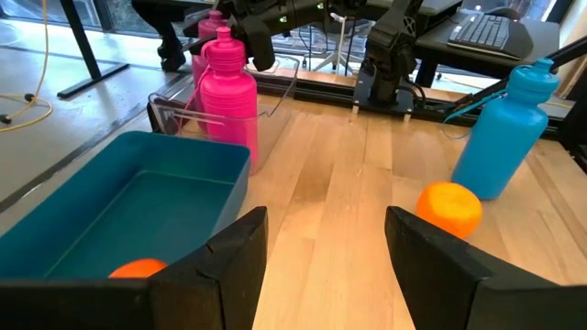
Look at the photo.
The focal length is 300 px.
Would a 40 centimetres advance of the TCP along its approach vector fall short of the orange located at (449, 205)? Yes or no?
no

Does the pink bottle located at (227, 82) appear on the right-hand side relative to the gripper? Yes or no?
no

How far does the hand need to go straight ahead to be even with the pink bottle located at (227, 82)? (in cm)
About 28.4 centimetres, forward only.

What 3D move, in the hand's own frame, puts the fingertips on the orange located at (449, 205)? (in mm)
You'd move 168 millimetres to the right, 104 millimetres down and 213 millimetres forward.

